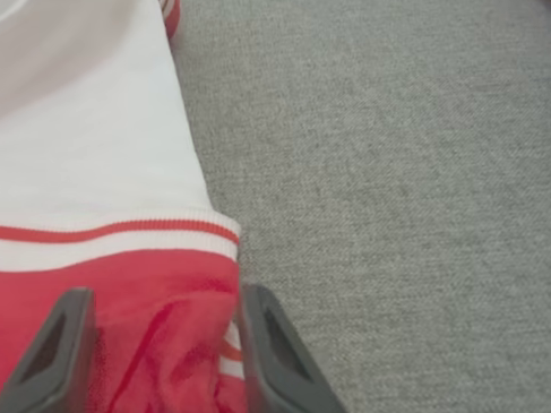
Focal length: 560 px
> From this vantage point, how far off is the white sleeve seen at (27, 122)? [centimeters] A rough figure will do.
16 cm
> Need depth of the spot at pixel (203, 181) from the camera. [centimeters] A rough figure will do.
15 cm
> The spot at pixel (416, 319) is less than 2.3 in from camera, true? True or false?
false
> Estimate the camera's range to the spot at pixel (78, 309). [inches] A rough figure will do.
4 in
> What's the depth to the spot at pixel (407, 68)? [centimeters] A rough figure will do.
20 cm
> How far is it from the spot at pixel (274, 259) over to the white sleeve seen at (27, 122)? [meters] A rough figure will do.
0.09 m
